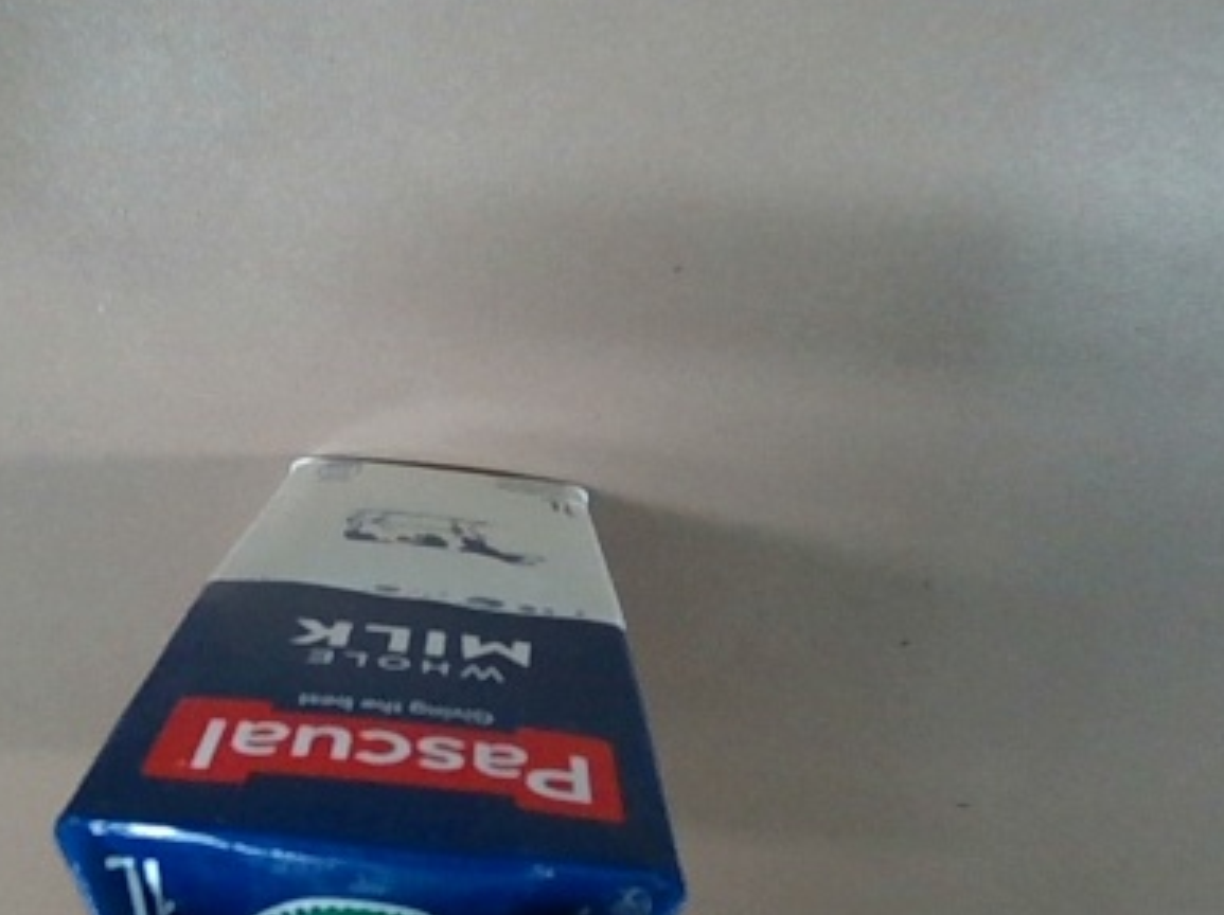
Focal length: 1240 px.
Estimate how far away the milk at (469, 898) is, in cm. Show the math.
Physical span ≈ 6.6 cm
Edges: (82, 889), (679, 904)
Apparent span = √((679 - 82)² + (904 - 889)²) = 597 px
Depth = focal length × physical span / apparent span = 1240 × 6.6 / 597 = 13.7 cm
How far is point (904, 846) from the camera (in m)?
0.339
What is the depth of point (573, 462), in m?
0.311
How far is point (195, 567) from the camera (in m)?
0.324
